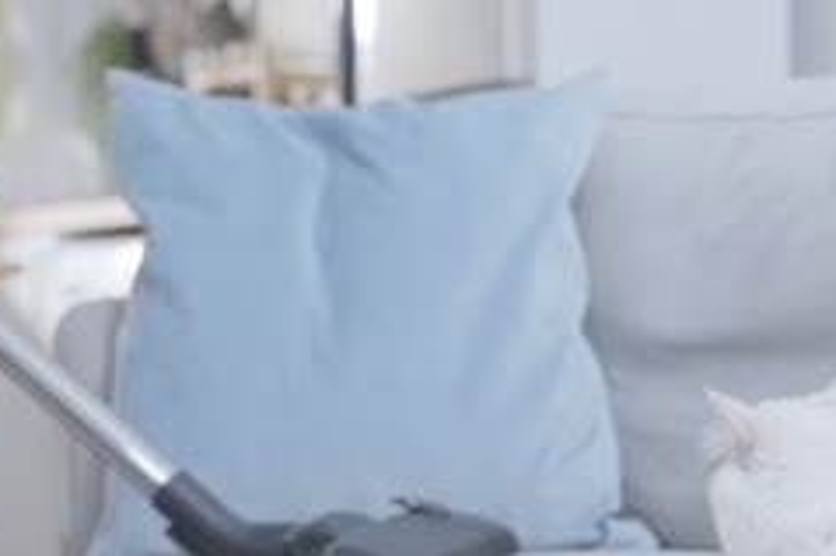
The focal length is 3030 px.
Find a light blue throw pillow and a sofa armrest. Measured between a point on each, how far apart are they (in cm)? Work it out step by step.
Light blue throw pillow: pixel (362, 312), depth ≈ 268.4 cm
Sofa armrest: pixel (99, 375), depth ≈ 278.6 cm
Difference across the image ≈ 25.7 cm
Depth difference = 278.6 - 268.4 = 10.2 cm
Straight-line distance = √(difference across the image² + depth difference²) = √(25.7² + 10.2²) = 27.7 cm
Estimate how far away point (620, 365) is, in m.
2.77
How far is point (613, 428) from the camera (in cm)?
275.3
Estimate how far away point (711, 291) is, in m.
2.71
